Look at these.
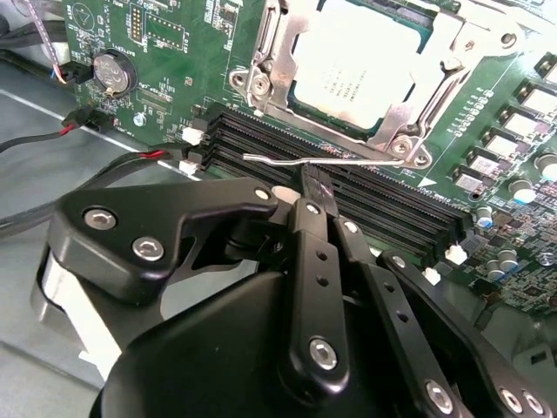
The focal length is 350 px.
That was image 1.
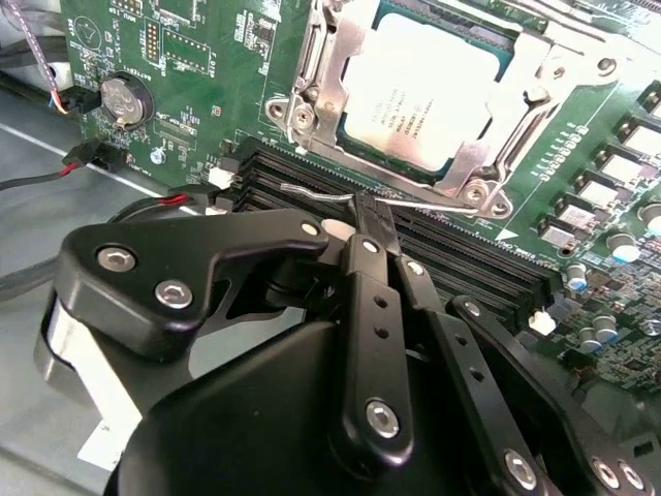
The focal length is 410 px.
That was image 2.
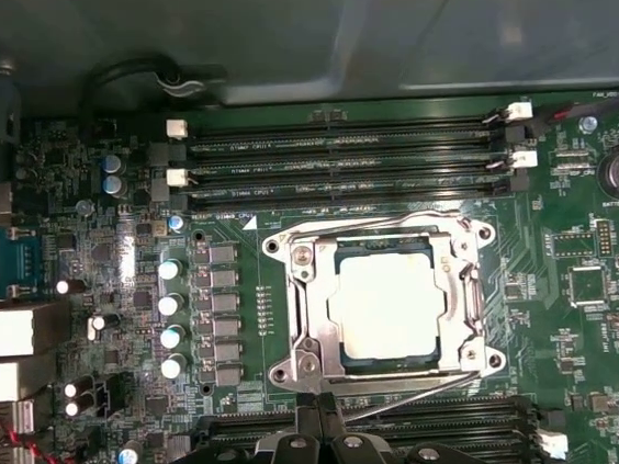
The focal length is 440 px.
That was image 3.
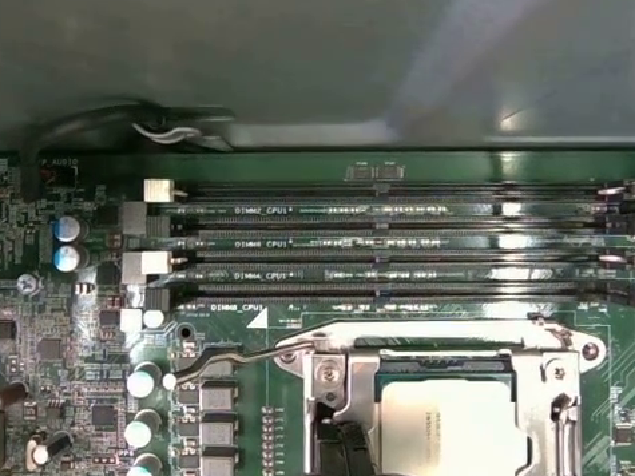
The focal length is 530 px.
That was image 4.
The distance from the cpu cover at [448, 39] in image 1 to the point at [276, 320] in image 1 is 11.5 cm.
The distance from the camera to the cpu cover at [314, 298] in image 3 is 18.4 cm.
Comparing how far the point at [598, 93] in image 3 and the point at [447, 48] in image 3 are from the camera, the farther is the point at [598, 93] in image 3.
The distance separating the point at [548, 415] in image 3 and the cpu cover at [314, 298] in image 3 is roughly 10.3 cm.
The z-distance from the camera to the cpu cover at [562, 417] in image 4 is 16.1 cm.
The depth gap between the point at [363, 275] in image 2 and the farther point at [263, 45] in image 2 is 4.2 cm.
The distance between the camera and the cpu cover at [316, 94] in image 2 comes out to 14.5 cm.
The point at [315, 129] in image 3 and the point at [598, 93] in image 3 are 13.2 cm apart.
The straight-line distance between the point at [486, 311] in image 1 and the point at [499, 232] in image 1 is 4.2 cm.
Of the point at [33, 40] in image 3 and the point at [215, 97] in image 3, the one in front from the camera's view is the point at [33, 40] in image 3.
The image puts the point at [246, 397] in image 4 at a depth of 16.5 cm.
